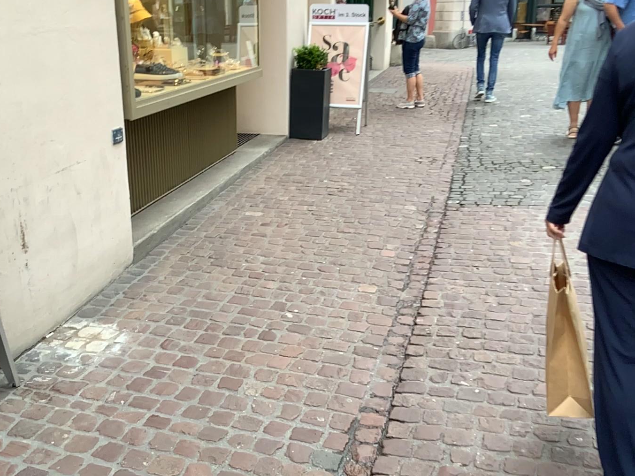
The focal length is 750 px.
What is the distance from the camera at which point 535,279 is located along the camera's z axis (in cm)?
394

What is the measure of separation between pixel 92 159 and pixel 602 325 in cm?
243

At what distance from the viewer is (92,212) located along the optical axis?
11.7 feet

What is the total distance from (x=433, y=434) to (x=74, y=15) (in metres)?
2.33

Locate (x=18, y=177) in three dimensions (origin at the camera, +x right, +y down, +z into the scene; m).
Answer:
(-1.19, -0.24, 2.91)

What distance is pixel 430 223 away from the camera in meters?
4.95

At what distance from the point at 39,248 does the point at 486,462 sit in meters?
1.97

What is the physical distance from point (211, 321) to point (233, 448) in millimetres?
1001

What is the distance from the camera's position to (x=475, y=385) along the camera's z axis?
290 cm

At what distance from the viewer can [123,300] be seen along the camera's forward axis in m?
3.61

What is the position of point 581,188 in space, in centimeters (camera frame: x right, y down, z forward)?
(73, -14, 215)

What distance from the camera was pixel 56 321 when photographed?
3.30 m

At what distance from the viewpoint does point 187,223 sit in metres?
4.82

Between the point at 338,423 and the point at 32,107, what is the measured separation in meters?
1.75

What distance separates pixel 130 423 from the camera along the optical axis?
102 inches

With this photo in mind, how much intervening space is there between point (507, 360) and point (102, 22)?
2399mm

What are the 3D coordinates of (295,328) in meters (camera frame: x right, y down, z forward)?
(-0.10, 0.41, 3.39)

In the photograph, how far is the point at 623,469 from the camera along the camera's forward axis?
2147mm
